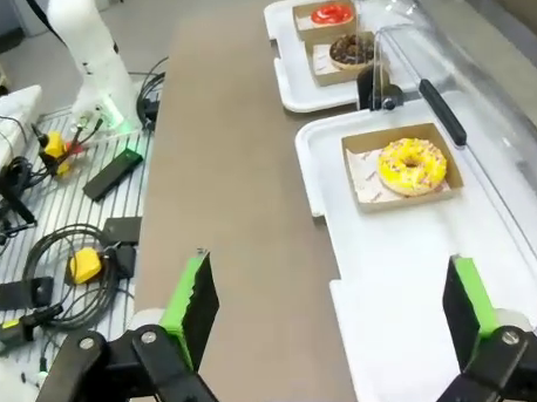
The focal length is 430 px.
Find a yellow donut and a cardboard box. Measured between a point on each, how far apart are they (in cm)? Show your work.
Yellow donut: pixel (410, 164), depth ≈ 57.4 cm
Cardboard box: pixel (359, 144), depth ≈ 62.2 cm
Offset across the image ≈ 7.2 cm
Depth offset = 62.2 − 57.4 = 4.8 cm
Distance = √(offset across the image² + depth offset²) = √(7.2² + 4.8²) = 8.7 cm
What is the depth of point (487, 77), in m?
0.466
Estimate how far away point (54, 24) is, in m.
0.792
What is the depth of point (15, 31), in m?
3.703
